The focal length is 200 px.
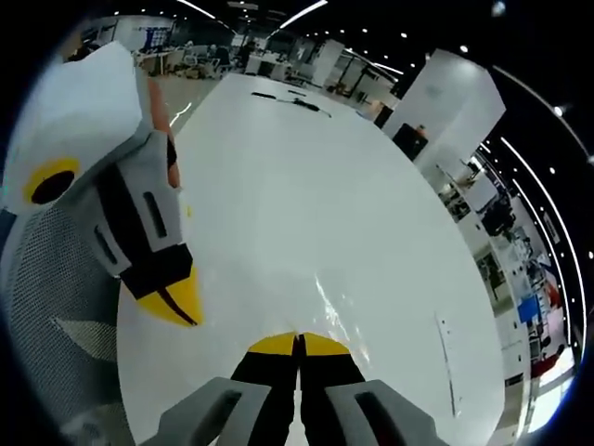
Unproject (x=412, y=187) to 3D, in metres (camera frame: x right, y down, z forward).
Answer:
(0.505, -0.222, 0.742)

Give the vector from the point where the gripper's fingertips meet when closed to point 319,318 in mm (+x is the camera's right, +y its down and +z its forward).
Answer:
(18, 59, 131)

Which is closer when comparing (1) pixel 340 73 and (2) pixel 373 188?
(2) pixel 373 188

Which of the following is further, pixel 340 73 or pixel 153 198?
pixel 340 73

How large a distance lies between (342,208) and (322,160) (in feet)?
0.620

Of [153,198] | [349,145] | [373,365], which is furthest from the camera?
[349,145]

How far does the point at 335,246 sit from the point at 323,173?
227mm

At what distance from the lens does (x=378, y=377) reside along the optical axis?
22.8 cm

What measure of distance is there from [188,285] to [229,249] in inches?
6.14

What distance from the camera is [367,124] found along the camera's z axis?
1.184 m

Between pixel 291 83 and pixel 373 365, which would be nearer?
pixel 373 365

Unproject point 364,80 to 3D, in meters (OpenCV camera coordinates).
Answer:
(1.868, -4.474, 4.000)

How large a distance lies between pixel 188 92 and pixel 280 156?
381.6cm

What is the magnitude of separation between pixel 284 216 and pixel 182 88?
431.1cm

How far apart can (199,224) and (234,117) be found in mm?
435

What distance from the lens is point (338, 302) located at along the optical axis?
285 millimetres

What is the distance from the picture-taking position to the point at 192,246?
0.245 meters

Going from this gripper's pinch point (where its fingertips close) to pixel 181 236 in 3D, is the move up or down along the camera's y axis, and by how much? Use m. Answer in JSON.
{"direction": "up", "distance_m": 0.056}

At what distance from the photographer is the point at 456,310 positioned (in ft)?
1.297

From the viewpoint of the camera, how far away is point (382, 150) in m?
0.889

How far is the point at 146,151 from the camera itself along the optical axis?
0.227ft

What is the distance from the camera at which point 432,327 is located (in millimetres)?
328

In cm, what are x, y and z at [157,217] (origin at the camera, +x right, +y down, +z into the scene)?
(-8.0, -1.1, 8.9)

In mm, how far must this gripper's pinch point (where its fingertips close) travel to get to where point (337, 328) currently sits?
158

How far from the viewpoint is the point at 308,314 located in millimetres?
257

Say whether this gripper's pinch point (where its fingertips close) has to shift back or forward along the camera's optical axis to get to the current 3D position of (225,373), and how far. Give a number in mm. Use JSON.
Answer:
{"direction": "forward", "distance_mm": 44}

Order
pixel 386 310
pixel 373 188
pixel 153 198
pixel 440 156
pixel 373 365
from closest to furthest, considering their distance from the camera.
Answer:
pixel 153 198
pixel 373 365
pixel 386 310
pixel 373 188
pixel 440 156
